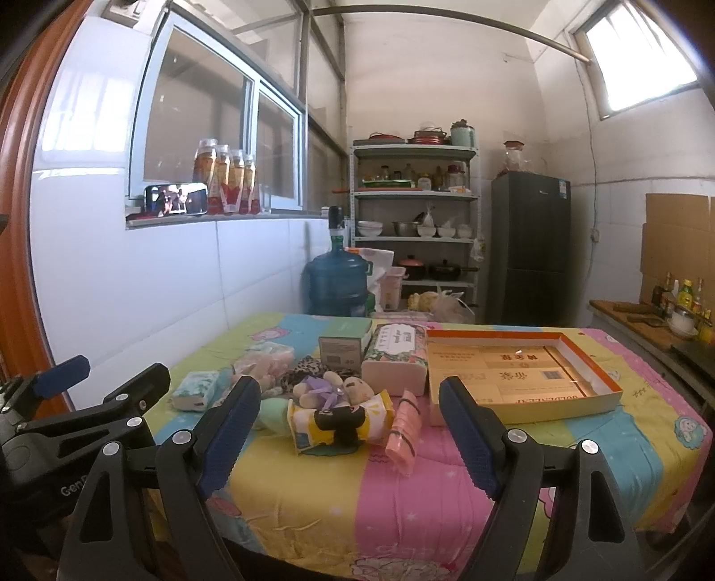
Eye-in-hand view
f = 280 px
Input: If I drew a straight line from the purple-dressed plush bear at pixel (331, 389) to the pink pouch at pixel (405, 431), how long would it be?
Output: 10.0cm.
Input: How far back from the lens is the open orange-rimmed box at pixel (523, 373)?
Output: 37.1cm.
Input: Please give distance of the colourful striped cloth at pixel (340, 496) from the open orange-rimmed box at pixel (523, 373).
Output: 33.6cm.
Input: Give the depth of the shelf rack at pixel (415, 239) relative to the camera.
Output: 197.2cm.
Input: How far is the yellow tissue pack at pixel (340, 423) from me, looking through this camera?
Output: 25.4cm.
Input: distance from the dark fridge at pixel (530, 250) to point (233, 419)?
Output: 210.2cm.
